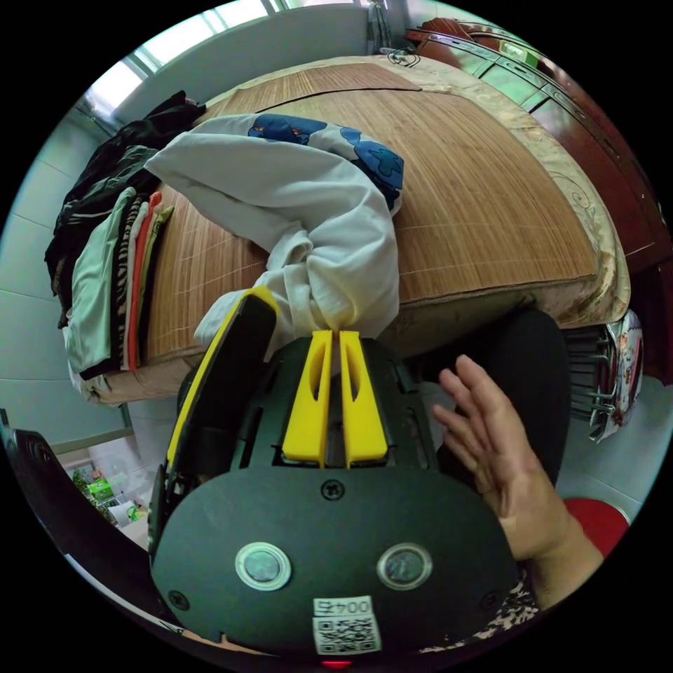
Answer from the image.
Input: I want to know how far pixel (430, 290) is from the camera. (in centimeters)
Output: 23.1
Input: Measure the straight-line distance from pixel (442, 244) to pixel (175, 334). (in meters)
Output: 0.464
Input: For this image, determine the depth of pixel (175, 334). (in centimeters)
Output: 28.2
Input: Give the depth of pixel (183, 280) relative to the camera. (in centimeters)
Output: 29.2
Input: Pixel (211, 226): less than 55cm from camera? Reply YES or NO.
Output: YES
